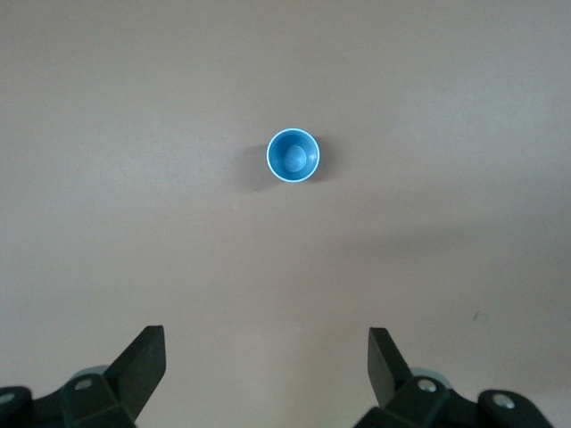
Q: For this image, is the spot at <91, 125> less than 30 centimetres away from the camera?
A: No
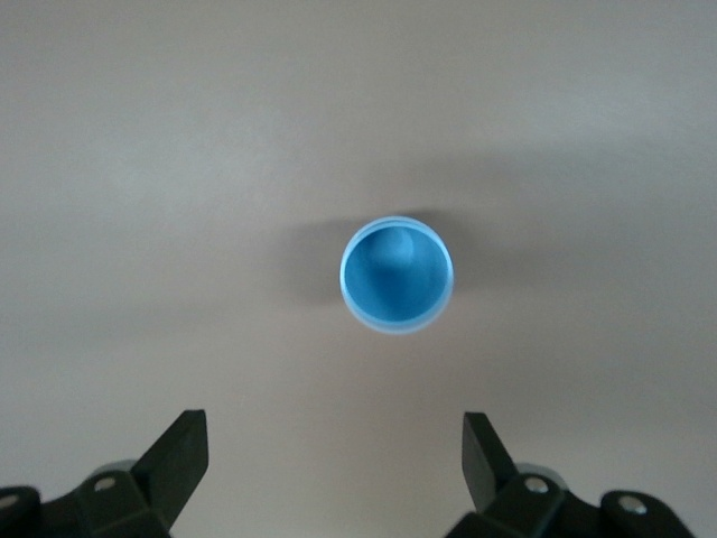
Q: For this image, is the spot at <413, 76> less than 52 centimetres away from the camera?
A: Yes
